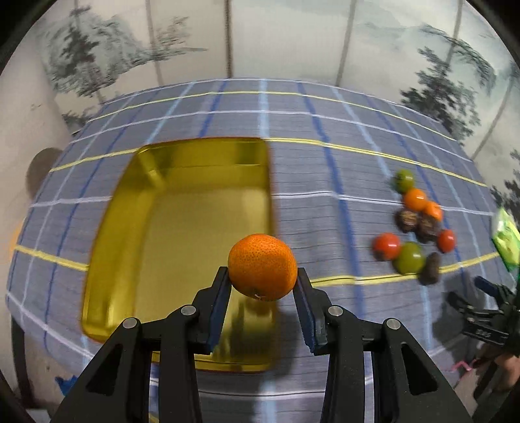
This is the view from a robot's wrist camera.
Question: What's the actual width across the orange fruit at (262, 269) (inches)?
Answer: About 1.5 in.

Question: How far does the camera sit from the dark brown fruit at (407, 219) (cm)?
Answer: Somewhere near 20.9 cm.

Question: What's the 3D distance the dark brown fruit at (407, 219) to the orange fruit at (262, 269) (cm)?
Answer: Around 22.2 cm.

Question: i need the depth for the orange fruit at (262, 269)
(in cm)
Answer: Somewhere near 9.5 cm.

